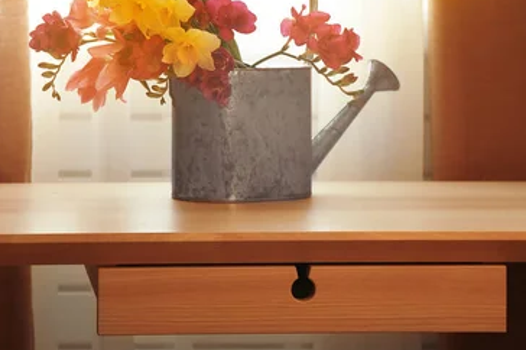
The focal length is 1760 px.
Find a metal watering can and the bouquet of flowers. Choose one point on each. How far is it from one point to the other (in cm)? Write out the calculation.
Metal watering can: at (259, 129), depth ≈ 194.1 cm
Bouquet of flowers: at (179, 16), depth ≈ 187.4 cm
Gap across the image ≈ 15.2 cm
Depth gap = 194.1 - 187.4 = 6.7 cm
Distance = √(gap across the image² + depth gap²) = √(15.2² + 6.7²) = 16.6 cm
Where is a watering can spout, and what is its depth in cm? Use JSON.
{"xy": [353, 110], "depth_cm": 203.0}
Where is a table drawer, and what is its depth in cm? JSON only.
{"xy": [302, 314], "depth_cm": 175.3}
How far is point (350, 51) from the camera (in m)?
1.942
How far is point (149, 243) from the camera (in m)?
1.732
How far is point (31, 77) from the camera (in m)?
2.314
